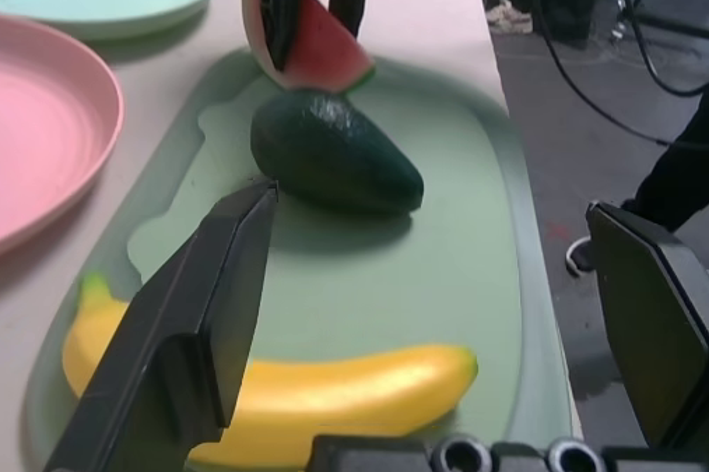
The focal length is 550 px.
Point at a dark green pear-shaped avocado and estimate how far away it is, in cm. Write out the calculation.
Location: (326, 152)
Opposite edges: (269, 102), (390, 214)
Apparent size = sqrt((390 - 269)^2 + (214 - 102)^2) = 165 px
Physical size: about 8.1 cm
Depth = focal length * physical size / apparent size = 550 * 8.1 / 165 = 27.0 cm
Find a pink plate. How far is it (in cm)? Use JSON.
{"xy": [31, 102], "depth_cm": 29.2}
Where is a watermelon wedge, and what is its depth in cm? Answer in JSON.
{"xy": [326, 60], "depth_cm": 33.7}
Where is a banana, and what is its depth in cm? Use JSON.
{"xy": [395, 393], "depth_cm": 19.0}
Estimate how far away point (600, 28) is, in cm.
214.7
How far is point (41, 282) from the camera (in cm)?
22.7
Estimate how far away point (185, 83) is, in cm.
34.1
